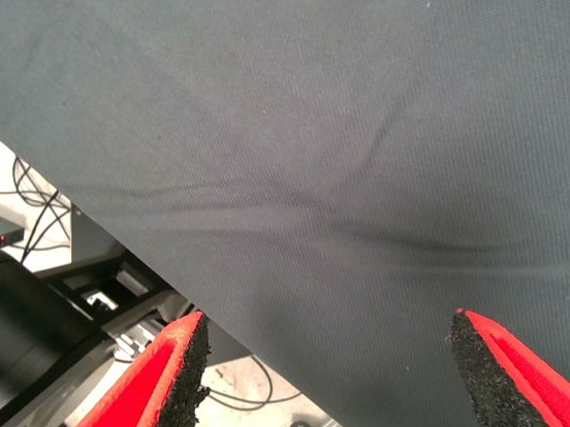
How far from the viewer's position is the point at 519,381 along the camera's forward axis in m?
0.070

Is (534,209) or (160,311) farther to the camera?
(160,311)

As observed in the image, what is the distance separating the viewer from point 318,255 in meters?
0.140

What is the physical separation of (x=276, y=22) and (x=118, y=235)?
0.098 metres

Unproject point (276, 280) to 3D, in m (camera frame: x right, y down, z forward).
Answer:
(-0.003, 0.025, 0.146)

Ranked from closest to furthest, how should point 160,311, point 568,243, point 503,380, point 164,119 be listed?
point 503,380 < point 568,243 < point 164,119 < point 160,311

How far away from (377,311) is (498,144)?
0.067 metres

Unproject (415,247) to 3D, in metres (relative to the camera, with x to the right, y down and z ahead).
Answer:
(0.043, 0.011, 0.131)

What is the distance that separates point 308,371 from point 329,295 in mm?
33

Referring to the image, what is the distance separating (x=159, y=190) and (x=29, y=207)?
4.856ft

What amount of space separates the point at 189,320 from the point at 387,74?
91 millimetres

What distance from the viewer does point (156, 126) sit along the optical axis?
0.144 meters

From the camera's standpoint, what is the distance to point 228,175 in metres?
0.142

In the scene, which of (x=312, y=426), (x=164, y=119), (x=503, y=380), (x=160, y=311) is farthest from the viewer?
(x=312, y=426)

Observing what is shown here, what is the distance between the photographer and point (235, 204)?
0.143 m

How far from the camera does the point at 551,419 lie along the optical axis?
0.062m

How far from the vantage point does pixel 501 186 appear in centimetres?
12.1

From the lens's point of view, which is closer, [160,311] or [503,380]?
[503,380]

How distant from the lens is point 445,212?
12.6 centimetres

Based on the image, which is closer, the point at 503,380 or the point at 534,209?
the point at 503,380

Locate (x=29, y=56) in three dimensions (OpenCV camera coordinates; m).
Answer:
(-0.095, -0.058, 0.151)

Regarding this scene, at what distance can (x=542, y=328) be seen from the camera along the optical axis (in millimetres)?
126

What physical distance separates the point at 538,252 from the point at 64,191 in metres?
0.173
